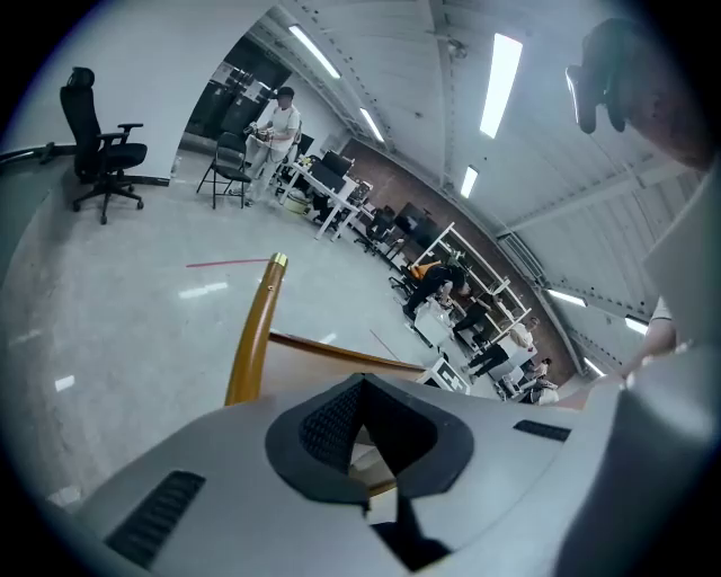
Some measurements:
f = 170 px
In the depth comparison of the pole at (254, 333) and the surface at (322, 163), the closer one is the pole at (254, 333).
In the real scene, the surface at (432, 172) and the pole at (254, 333) are separated by 18.0ft, point to point.
The surface at (490, 211) appears at a camera distance of 10.4ft.
The surface at (406, 234) appears at a camera distance of 14.6ft.
The distance from the camera to the surface at (507, 323) is 11.8ft.
The range from the camera to the surface at (320, 237) is 8.8ft.
